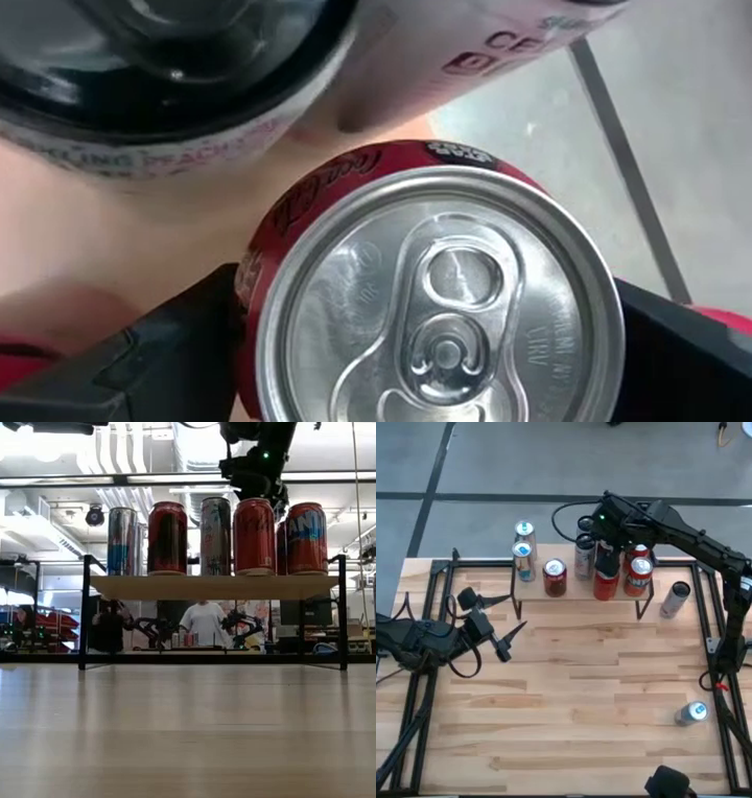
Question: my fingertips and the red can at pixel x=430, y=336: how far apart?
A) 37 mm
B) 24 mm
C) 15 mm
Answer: A)

